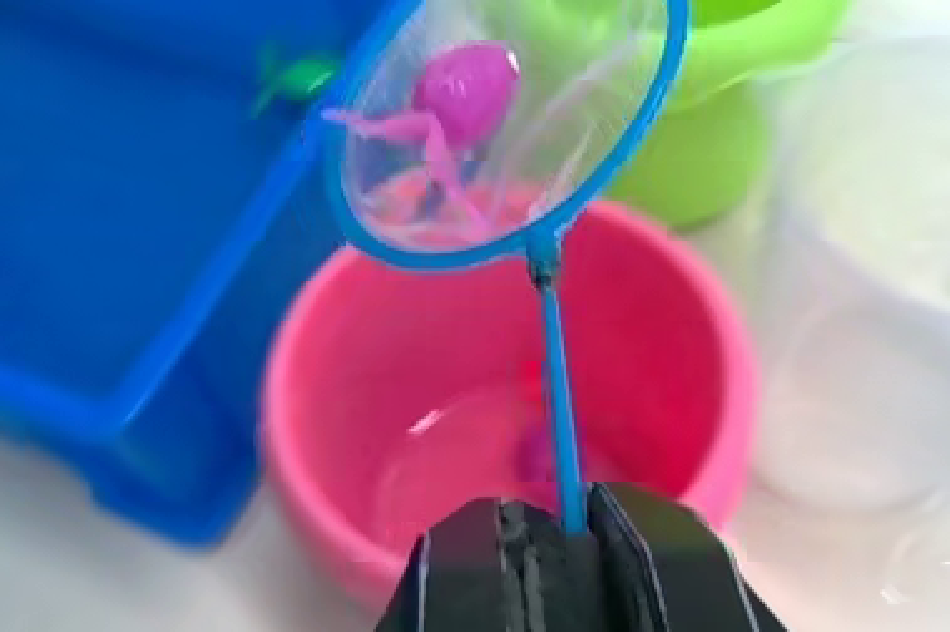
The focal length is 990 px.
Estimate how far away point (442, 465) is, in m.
0.286
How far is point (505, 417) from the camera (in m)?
0.290
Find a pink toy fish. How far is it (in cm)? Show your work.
Position in the image: (464, 89)
Opposite edges: (422, 150), (501, 43)
Span in the image = sqrt((501 - 422)**2 + (150 - 43)**2) = 133 px
Physical span ~ 2.5 cm
Distance from the camera = focal length * physical span / span in the image = 990 * 2.5 / 133 = 18.6 cm
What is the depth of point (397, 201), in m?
0.182
